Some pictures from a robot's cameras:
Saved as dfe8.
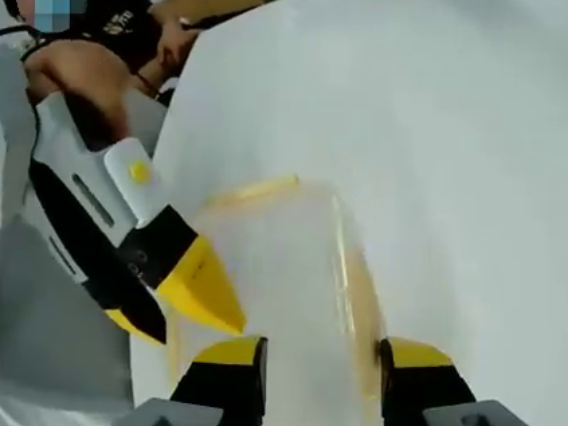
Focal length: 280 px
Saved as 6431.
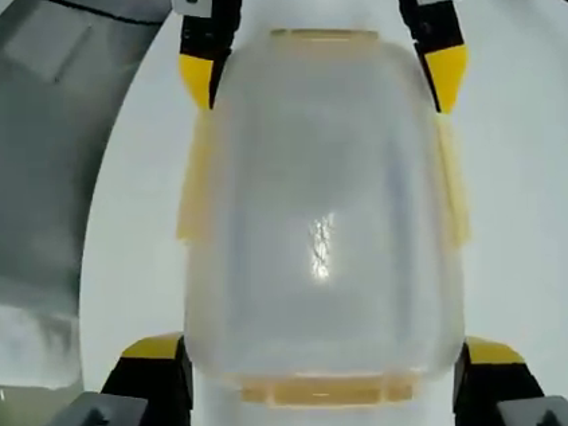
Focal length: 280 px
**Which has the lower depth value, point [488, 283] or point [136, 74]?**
point [488, 283]

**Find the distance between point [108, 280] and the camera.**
18.0 centimeters

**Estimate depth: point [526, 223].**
16.0 centimeters

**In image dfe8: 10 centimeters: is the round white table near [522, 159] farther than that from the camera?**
yes

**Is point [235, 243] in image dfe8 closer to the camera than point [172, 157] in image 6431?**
no

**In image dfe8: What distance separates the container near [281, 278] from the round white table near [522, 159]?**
23.3 centimeters

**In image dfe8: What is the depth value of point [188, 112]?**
37.8 centimeters

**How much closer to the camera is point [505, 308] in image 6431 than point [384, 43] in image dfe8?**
15.5 centimeters

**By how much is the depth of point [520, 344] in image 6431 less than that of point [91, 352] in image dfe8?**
8.5 centimeters

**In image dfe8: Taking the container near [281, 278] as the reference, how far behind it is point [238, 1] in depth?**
128.3 centimeters

